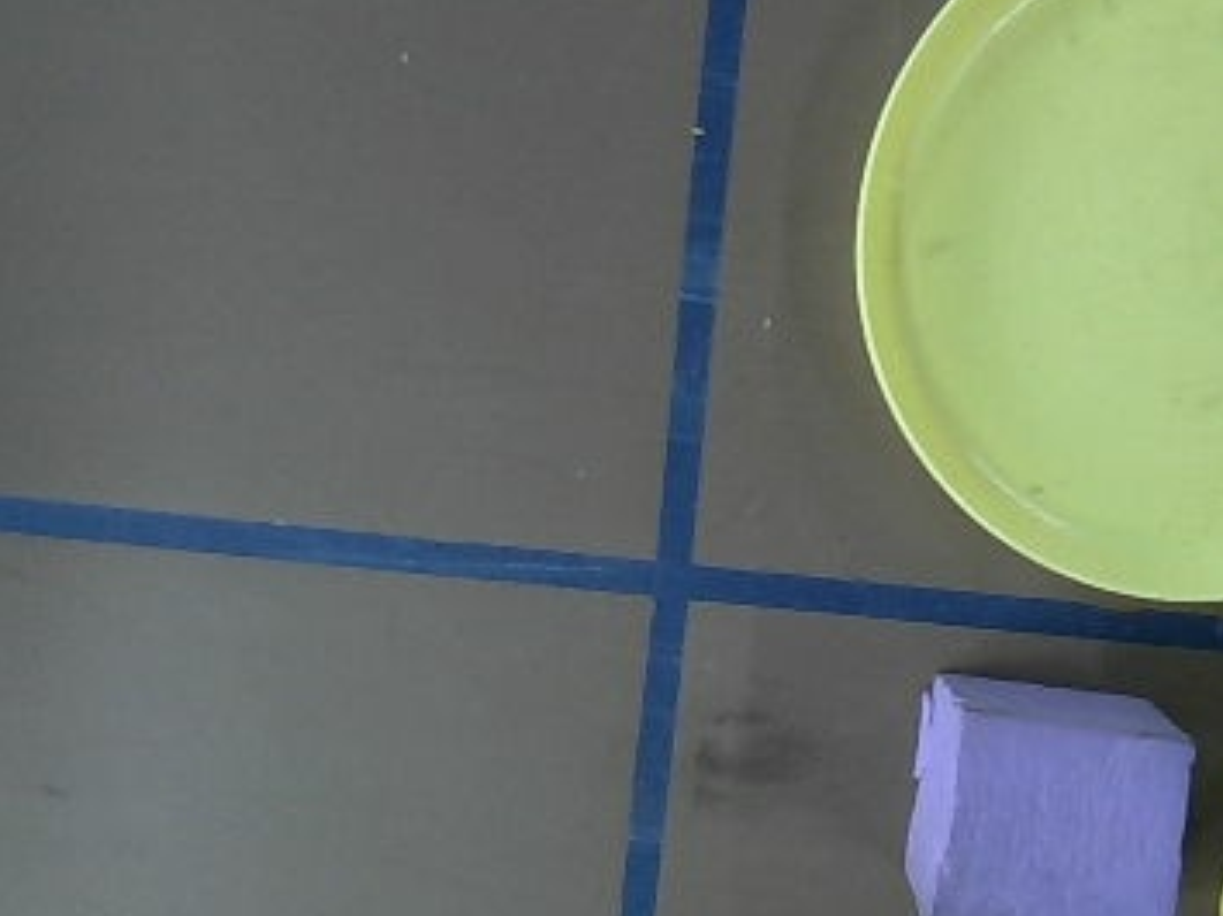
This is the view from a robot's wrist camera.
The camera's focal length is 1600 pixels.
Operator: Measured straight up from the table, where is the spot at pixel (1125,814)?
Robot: Approx. 2.3 inches.
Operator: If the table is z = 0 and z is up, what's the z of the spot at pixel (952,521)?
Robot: Approx. 0.0 inches.
